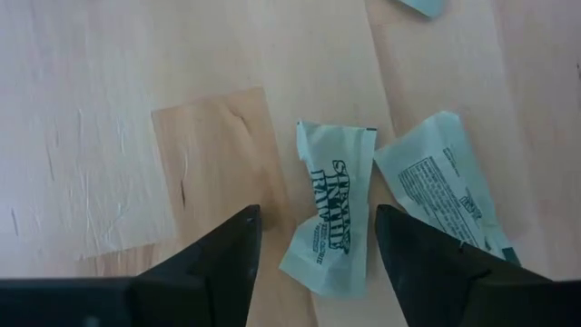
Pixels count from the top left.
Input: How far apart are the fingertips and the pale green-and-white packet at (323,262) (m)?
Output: 0.016
